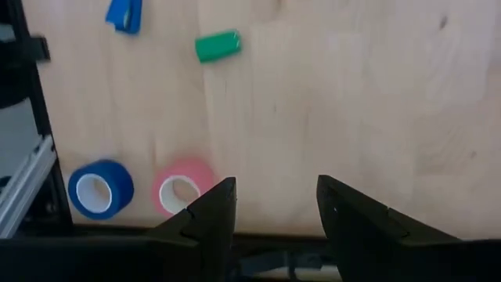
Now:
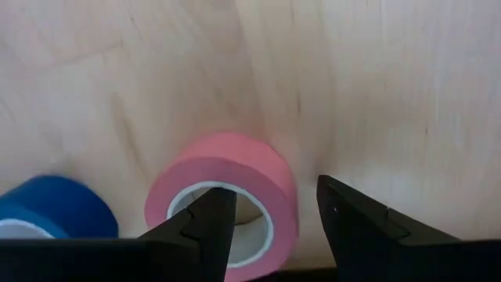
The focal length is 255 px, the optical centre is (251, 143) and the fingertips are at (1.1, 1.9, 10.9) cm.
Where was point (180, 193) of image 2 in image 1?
[167, 180]
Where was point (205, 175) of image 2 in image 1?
[183, 171]
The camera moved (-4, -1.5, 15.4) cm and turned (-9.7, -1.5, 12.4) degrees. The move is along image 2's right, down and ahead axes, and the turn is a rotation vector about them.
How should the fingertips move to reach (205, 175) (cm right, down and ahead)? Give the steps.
Match in image 1: (183, 171)
Lens distortion: small
Without the rotation = (183, 171) rotated by (9.7, 1.5, -12.4) degrees = (193, 141)
Parallax in y = 141 - 175 = -34 px
Pixels from centre = 141 - 143 = -2 px
Depth = (focal length × move down - pixels from centre × move ahead) / parallax = (255 × (-1.5) - (-2) × 15.4) / (-34) = (-382.5 - (-30.8)) / (-34) = -351.7 / (-34) = 10.3 cm
Right of the camera = (x - centre x) × depth / focal length = (205 - 251) × 10.3 / 255 = -1.9 cm
Down from the camera = (y - centre y) × depth / focal length = (175 - 143) × 10.3 / 255 = 1.3 cm
Offset = (right, down, depth) - fingertips = (-1.9, 1.3, 10.3) - (1.1, 1.9, 10.9) = (-3.0, -0.6, -0.6) cm
If I closed now, would that point be between the fingertips? maybe
